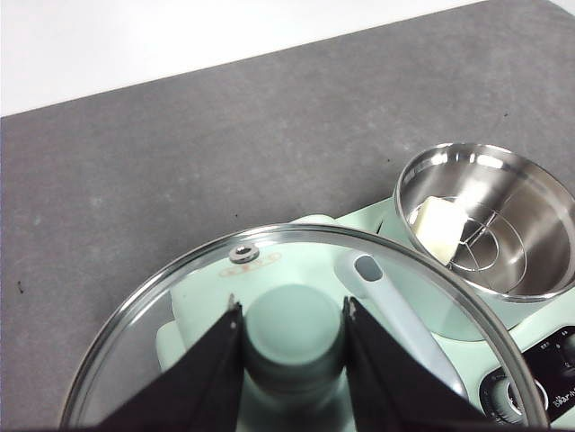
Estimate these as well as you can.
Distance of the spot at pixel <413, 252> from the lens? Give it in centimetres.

Maybe 18.3 centimetres.

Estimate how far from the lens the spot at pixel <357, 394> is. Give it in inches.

Somewhere near 3.6 inches.

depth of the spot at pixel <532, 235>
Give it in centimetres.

Roughly 38.2 centimetres.

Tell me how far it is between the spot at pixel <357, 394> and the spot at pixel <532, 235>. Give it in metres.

Roughly 0.357 metres in a straight line.

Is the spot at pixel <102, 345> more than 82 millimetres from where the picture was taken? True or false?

True

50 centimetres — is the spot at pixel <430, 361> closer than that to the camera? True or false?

True

